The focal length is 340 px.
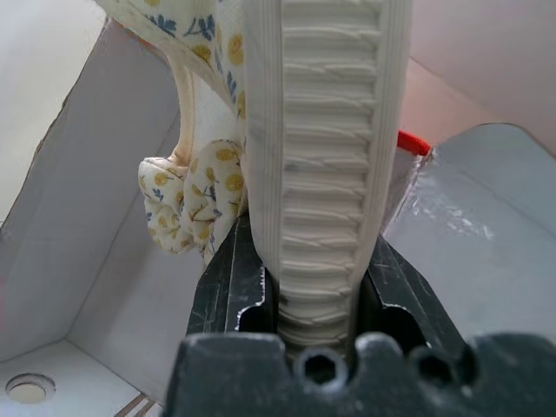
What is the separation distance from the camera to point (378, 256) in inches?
2.65

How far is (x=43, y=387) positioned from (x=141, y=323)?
8.4 cm

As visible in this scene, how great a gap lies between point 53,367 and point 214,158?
0.225 meters

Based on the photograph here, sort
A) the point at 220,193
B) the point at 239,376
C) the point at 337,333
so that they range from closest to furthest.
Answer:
1. the point at 239,376
2. the point at 337,333
3. the point at 220,193

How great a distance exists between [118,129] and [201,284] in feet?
0.489

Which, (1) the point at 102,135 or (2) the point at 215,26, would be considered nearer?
(2) the point at 215,26

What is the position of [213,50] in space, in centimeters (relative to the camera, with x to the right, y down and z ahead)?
(-1.3, -3.2, 7.1)

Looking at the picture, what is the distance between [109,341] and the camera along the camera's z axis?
221 millimetres

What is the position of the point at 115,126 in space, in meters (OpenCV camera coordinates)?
(-0.084, -0.042, 0.179)

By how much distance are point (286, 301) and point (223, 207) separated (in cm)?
3.7

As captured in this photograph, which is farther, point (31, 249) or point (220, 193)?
point (31, 249)

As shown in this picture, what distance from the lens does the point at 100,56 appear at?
0.488ft

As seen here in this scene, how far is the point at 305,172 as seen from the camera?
56 millimetres

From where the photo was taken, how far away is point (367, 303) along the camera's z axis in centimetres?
6.2

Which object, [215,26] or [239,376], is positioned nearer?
[239,376]

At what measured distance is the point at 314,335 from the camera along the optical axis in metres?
0.064

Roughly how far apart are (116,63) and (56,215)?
3.21 inches

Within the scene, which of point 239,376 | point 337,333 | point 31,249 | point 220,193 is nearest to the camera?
point 239,376

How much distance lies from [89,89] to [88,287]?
13.9 cm

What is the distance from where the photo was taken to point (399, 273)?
6.4 cm

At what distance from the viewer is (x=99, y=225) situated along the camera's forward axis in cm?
21.0

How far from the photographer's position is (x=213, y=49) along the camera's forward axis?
0.071m

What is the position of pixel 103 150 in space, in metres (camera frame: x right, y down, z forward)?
(-0.091, -0.029, 0.181)
